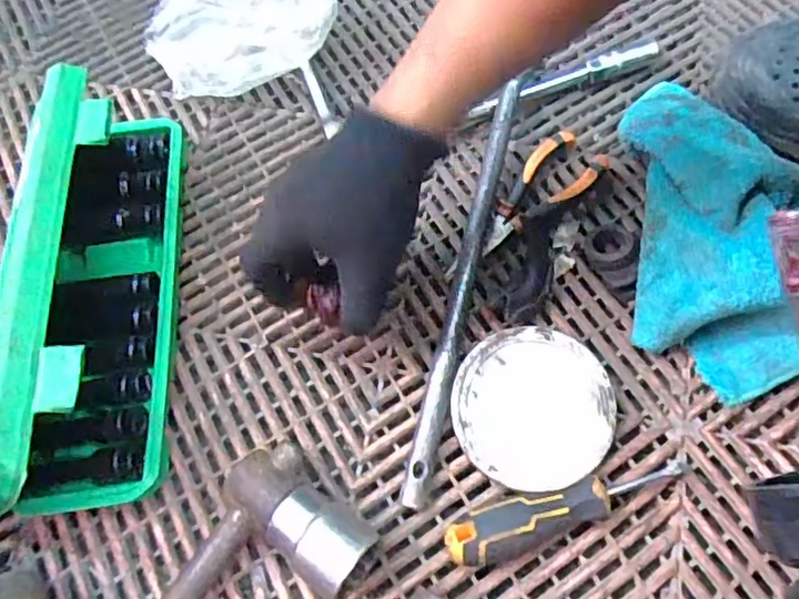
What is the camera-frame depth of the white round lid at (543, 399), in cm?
42.0
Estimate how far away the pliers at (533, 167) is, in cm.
49.1
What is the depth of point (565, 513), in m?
0.368
